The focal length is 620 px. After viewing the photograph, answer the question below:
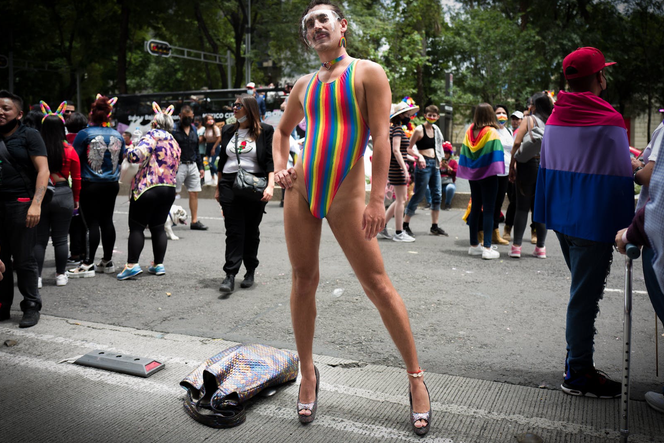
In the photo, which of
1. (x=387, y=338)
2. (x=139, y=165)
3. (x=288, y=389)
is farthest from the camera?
(x=139, y=165)

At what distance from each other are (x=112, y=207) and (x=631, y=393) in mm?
5526

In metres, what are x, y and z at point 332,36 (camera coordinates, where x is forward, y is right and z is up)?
(3.05, 0.00, 0.91)

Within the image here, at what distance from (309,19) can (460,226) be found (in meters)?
7.77

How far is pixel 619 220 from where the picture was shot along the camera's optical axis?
329cm

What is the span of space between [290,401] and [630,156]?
230 centimetres

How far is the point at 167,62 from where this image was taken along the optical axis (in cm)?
3980

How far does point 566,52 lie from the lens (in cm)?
2468

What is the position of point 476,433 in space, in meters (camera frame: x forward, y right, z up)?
(3.04, 0.71, -1.04)

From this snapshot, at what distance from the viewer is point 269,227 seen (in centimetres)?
1029

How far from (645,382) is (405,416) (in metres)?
1.54

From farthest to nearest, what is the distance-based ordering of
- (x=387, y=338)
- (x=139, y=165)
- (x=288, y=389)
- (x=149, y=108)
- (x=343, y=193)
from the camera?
(x=149, y=108)
(x=139, y=165)
(x=387, y=338)
(x=288, y=389)
(x=343, y=193)

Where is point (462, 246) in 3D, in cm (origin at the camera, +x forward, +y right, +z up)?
(860, 181, -34)

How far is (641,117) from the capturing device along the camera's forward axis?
42.6 meters

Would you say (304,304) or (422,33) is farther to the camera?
(422,33)

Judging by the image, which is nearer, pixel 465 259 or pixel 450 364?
pixel 450 364

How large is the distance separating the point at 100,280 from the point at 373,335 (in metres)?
3.43

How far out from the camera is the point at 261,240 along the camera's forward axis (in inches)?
354

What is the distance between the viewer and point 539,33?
25.9m

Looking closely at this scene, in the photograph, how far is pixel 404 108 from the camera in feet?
28.7

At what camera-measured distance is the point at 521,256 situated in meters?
7.76

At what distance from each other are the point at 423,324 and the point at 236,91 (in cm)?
1470
